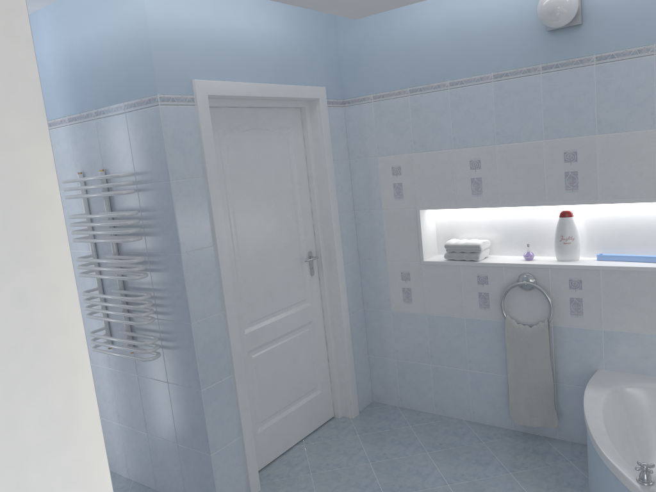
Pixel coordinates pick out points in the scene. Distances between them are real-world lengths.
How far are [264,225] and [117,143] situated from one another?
899 mm

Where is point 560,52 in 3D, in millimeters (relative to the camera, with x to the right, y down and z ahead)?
(1157, -960, 2824)

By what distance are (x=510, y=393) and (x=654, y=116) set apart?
1625 millimetres

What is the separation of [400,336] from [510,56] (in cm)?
181

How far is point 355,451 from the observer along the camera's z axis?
10.8ft

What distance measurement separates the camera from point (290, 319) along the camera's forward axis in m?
3.40

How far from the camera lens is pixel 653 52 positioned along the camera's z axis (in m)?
2.59

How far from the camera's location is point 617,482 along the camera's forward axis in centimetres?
215

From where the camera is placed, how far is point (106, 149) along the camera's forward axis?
2800 mm

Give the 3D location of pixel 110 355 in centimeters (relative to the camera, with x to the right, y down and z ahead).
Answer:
(-120, 61, 314)

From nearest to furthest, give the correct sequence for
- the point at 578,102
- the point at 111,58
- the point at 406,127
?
the point at 111,58
the point at 578,102
the point at 406,127

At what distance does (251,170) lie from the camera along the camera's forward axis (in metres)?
3.13

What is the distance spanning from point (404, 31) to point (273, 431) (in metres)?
2.44

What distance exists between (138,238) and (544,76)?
2165 millimetres

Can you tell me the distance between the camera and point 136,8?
2475 mm

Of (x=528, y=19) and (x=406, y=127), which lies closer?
(x=528, y=19)

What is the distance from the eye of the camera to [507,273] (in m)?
3.20

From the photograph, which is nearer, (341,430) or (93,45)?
(93,45)

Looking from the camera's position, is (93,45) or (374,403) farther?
(374,403)

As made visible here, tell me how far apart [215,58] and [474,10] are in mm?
1399

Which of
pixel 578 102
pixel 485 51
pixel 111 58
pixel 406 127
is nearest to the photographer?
pixel 111 58

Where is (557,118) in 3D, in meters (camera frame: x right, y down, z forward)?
(1.16, -0.65, 2.89)

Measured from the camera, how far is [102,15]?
2.62m
